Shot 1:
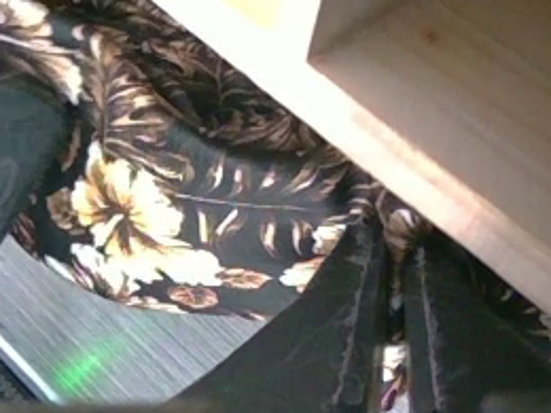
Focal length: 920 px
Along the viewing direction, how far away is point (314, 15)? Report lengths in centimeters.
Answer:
7.3 cm.
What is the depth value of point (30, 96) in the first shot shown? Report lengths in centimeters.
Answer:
15.5 cm.
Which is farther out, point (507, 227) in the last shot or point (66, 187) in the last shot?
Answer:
Point (66, 187) in the last shot.
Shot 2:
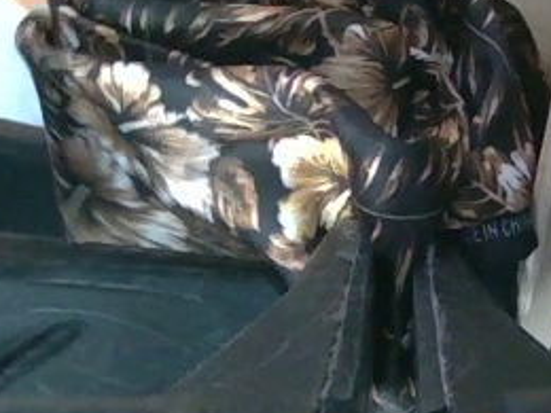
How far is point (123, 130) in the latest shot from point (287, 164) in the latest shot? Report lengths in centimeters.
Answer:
3.0 cm.
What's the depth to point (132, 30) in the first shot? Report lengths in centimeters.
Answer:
14.5 cm.
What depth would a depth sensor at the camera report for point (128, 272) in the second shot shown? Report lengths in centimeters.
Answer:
14.4 cm.
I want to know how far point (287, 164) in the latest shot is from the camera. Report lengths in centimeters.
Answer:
13.6 cm.
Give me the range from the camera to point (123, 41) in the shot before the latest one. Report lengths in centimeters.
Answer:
14.4 cm.
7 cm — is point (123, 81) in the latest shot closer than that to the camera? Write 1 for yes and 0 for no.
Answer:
0
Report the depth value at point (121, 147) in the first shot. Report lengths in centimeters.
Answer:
14.7 cm.
